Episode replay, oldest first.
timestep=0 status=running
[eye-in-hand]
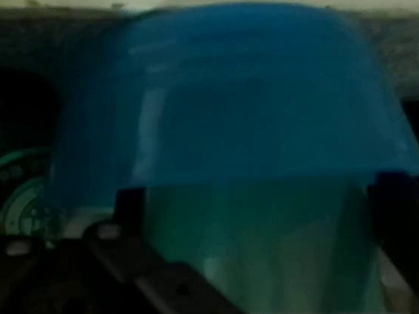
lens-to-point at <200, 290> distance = 10 cm
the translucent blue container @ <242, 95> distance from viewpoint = 14 cm
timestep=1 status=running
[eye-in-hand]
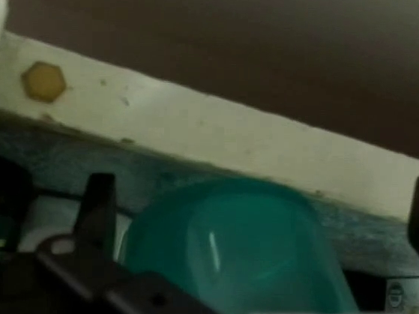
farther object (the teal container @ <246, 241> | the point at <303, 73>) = the point at <303, 73>
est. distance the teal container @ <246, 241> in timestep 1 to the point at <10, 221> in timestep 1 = 8 cm
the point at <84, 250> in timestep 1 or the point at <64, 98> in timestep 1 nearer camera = the point at <84, 250> in timestep 1
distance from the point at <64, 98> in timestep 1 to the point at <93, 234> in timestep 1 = 4 cm
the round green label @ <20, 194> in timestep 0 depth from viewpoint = 18 cm
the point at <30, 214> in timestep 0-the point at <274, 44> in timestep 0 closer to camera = the point at <274, 44> in timestep 0
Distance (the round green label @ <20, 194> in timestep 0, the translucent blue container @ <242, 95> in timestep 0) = 9 cm
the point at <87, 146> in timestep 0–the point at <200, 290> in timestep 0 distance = 6 cm
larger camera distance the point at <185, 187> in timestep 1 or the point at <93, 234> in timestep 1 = the point at <185, 187> in timestep 1
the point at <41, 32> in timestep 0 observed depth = 15 cm
